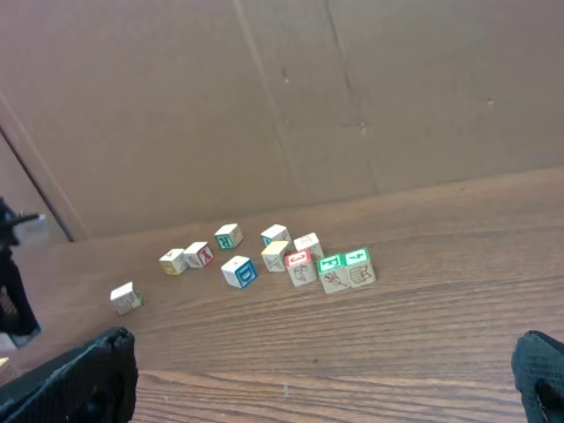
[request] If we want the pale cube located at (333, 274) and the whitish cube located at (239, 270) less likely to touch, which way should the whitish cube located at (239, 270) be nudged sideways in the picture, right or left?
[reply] Left
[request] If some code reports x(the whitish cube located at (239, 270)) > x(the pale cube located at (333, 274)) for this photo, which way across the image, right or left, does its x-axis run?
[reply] Left
